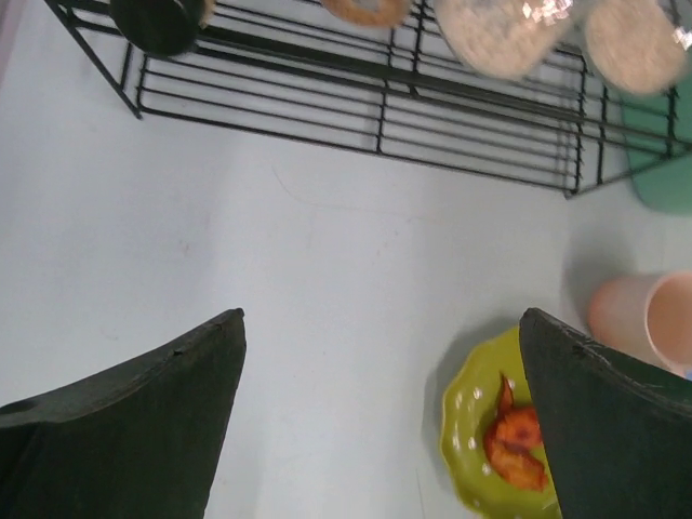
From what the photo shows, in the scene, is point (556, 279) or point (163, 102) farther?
point (556, 279)

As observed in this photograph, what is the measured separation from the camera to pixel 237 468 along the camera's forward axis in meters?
0.413

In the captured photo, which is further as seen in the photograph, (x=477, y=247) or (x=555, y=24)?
(x=477, y=247)

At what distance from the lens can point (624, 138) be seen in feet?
1.571

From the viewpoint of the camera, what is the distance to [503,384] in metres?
0.436

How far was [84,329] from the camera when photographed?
40.7 cm

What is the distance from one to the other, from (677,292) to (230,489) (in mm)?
445

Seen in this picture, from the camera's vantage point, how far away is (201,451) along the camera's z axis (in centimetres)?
11.7

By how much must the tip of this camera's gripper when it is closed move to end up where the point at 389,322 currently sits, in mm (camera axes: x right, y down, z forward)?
(30, 40, 290)

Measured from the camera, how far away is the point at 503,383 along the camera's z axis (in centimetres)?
43.6

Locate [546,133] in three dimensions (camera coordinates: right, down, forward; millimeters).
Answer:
(213, -134, 476)

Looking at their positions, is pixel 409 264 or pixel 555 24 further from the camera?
pixel 409 264

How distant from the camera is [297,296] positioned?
431 millimetres

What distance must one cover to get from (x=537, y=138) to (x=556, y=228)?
96mm

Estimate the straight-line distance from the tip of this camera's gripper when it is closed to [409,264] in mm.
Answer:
302

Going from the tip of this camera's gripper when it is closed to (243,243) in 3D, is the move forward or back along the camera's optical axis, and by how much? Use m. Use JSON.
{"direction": "forward", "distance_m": 0.280}

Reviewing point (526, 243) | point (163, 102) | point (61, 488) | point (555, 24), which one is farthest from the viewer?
point (526, 243)

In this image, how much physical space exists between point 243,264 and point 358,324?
0.118m

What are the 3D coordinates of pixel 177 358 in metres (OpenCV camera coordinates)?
(-0.037, 0.022, 0.106)

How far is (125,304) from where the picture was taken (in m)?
0.412

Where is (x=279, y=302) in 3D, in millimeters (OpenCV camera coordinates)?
(-59, 39, 428)

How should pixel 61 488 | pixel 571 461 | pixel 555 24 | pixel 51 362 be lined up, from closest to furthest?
pixel 61 488 < pixel 571 461 < pixel 555 24 < pixel 51 362

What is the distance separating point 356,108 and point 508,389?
12.13 inches

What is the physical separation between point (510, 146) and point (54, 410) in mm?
467

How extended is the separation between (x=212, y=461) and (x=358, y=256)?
0.323 metres

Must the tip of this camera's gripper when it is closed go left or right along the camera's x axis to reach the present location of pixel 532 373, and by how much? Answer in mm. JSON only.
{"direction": "right", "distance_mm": 43}

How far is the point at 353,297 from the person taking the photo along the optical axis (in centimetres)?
43.7
